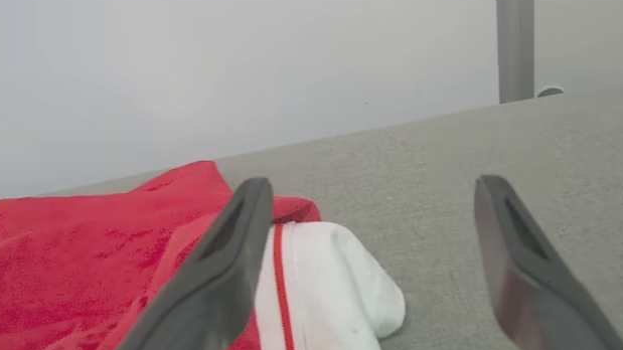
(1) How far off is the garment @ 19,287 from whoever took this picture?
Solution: 0.301 meters
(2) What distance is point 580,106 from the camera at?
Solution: 0.373 meters
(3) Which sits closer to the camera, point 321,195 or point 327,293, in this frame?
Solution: Point 327,293
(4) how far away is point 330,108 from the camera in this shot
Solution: 0.555 meters
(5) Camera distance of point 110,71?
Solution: 0.528 meters
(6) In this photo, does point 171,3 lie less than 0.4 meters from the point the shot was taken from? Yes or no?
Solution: No
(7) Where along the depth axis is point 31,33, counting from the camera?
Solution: 0.505 meters
